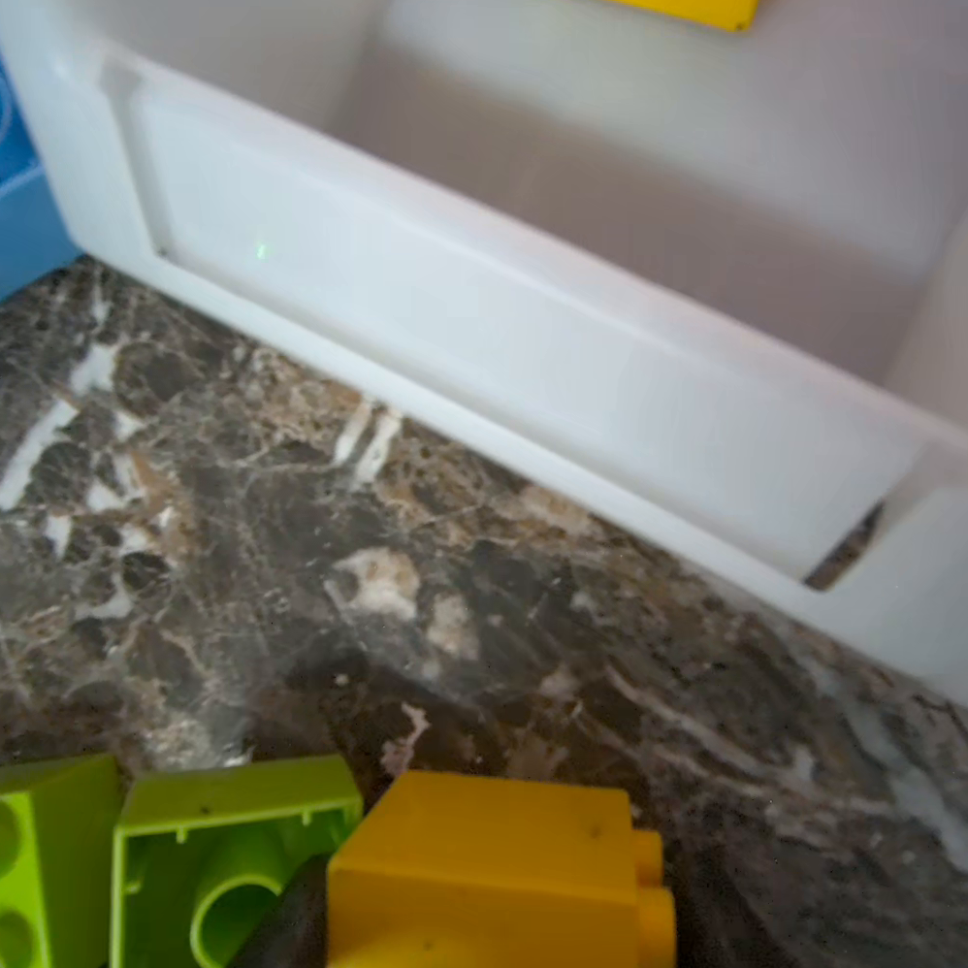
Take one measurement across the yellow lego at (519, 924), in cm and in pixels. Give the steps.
Actual span ≈ 4.2 cm
Opposite edges: (328, 924), (675, 924)
Apparent span = 675 − 328 = 347 px
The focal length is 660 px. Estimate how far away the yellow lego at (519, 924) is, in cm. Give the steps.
Depth = focal length × actual span ÷ apparent span = 660 × 4.2 ÷ 347 = 8.0 cm
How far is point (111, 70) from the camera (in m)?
0.071
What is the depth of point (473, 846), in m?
0.086
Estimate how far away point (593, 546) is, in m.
0.109
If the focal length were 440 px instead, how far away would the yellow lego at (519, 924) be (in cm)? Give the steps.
Depth = focal length × actual span ÷ apparent span = 440 × 4.2 ÷ 347 = 5.3 cm
